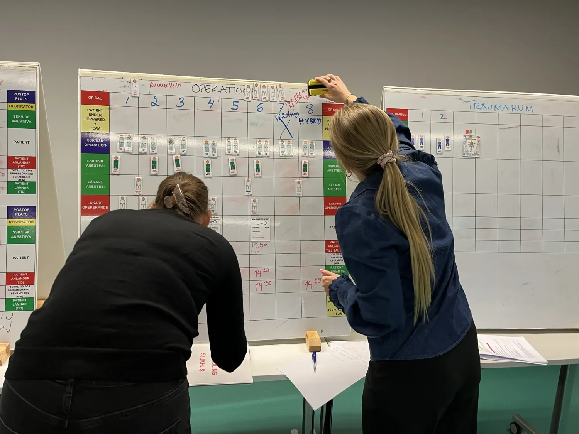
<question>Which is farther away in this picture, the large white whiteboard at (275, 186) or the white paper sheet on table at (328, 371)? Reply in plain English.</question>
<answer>The more distant is the large white whiteboard.</answer>
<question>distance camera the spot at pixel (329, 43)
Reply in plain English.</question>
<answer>Depth: 7.3 ft.</answer>
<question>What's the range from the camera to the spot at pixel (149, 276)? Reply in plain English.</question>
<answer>I'd say 3.1 ft.</answer>
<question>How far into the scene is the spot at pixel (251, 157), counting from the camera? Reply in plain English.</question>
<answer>Estimated at 5.2 ft.</answer>
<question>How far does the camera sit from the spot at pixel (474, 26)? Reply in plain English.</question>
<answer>The spot at pixel (474, 26) sits about 7.6 ft away.</answer>
